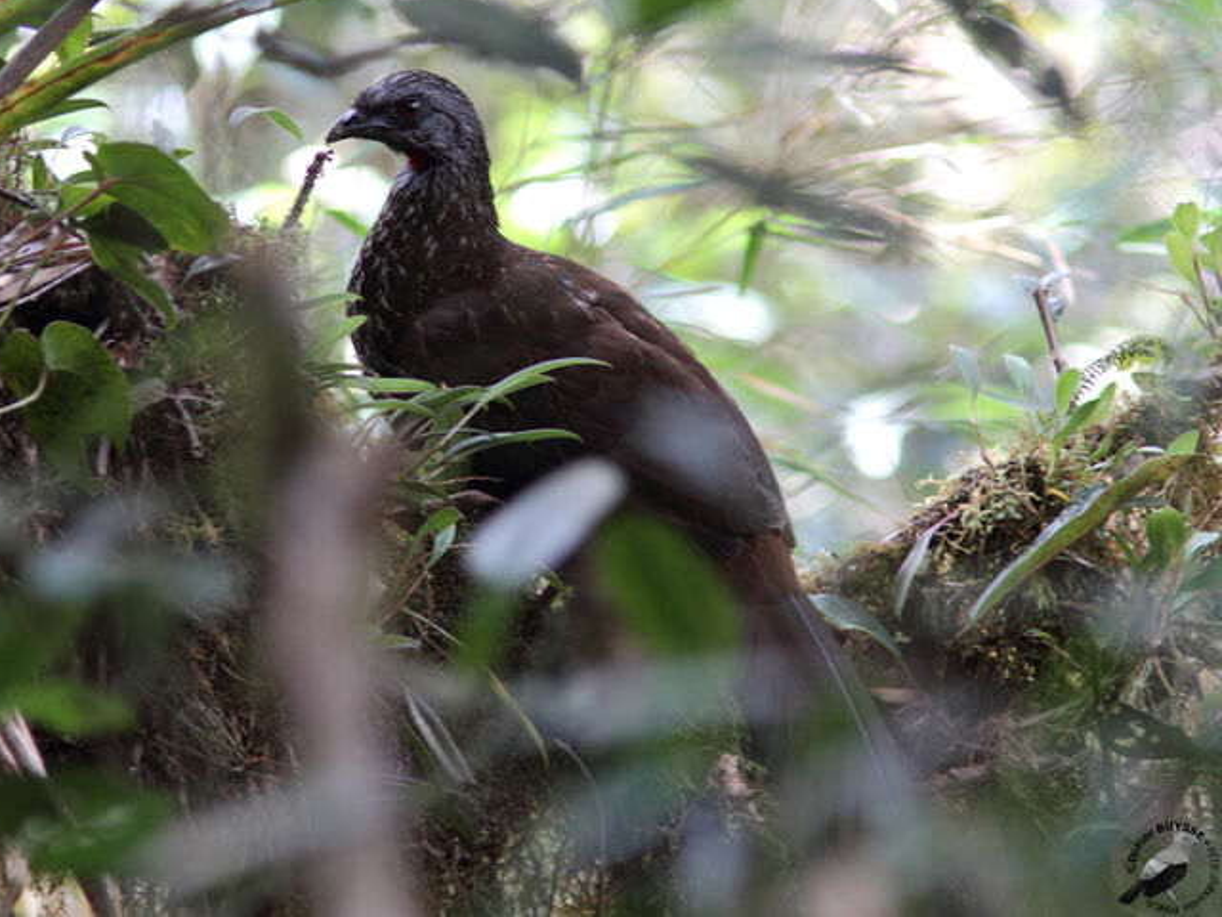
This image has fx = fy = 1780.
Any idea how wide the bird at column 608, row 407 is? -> approximately 137 mm
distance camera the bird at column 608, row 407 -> approximately 967 mm
